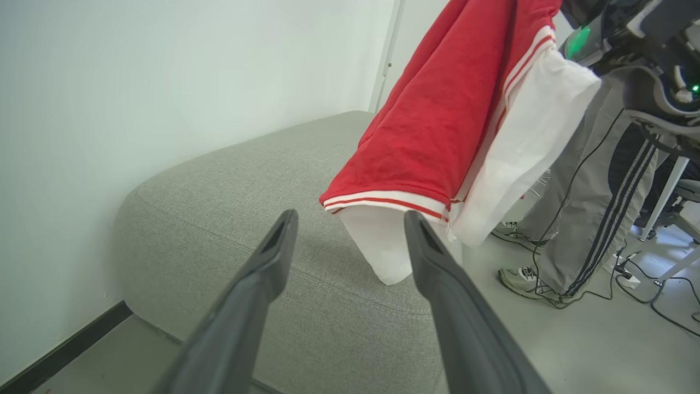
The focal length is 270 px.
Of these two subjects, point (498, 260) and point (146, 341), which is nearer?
point (146, 341)

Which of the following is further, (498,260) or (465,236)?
(498,260)

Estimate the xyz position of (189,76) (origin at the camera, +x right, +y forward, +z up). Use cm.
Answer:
(-31.3, 47.9, 24.8)

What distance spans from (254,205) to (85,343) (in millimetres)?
451

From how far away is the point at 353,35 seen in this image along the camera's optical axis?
1.051 metres

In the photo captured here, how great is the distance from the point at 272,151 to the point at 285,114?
30.9cm

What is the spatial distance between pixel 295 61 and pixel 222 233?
0.616m

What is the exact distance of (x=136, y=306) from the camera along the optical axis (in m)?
0.436

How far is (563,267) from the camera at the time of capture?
2.816 feet

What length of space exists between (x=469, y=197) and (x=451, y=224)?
0.025 m

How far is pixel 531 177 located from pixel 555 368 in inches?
32.90

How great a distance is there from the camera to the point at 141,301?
16.65 inches

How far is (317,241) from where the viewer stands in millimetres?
368

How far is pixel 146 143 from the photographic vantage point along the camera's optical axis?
449 mm

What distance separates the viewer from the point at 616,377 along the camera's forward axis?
27.91 inches

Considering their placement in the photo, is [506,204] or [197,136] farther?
[197,136]

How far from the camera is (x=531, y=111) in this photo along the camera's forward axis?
0.164 meters

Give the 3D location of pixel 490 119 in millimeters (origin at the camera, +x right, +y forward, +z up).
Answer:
(112, 217, 74)

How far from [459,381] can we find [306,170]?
18.82 inches

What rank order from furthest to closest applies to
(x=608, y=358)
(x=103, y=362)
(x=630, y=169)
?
1. (x=608, y=358)
2. (x=630, y=169)
3. (x=103, y=362)

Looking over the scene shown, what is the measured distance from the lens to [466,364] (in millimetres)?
63

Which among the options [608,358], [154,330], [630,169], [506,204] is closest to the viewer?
[506,204]

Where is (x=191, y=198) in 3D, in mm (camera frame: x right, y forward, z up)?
(-249, 390, 14)
